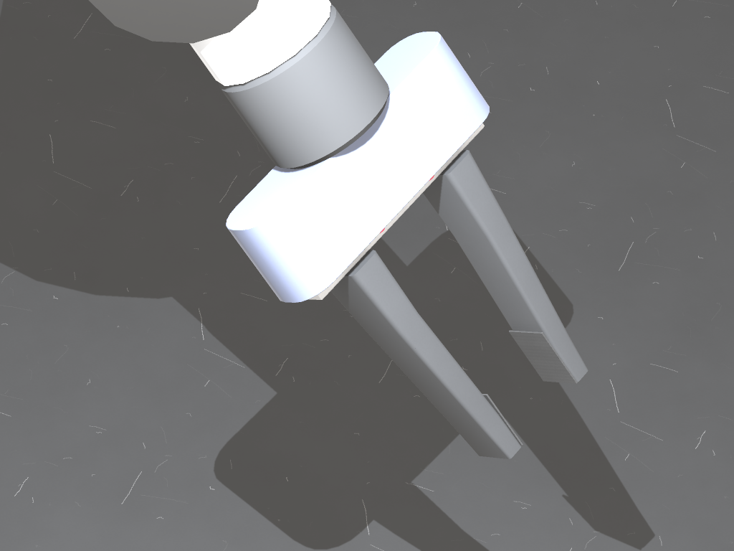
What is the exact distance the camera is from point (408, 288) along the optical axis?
5.975ft

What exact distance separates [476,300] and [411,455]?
11.5cm

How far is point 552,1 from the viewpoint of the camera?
1986mm

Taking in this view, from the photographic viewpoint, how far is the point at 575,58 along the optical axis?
195.2cm

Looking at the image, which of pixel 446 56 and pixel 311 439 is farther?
pixel 311 439

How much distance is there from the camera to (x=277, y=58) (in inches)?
55.57

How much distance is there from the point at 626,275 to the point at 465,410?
365 mm

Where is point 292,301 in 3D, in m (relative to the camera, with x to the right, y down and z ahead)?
(-0.031, 0.011, 1.443)

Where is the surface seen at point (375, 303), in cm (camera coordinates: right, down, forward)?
(0.4, 1.2, 145.5)

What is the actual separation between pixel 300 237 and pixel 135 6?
0.12 metres

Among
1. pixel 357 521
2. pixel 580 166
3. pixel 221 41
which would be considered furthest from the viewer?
pixel 580 166

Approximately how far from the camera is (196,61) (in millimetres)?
1937

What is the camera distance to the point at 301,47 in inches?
55.63

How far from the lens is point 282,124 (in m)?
1.43

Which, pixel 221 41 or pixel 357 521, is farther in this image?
pixel 357 521

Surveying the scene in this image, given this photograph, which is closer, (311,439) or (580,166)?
(311,439)

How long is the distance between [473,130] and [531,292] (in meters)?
0.08

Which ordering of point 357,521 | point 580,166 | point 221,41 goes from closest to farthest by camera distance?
point 221,41
point 357,521
point 580,166

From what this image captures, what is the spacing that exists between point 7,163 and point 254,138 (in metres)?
0.14

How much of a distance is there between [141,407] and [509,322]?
0.29m

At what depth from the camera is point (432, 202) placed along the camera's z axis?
1.50 metres

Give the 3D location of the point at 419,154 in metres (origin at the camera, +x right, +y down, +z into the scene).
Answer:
(0.022, -0.051, 1.461)

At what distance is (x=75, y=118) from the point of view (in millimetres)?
1901
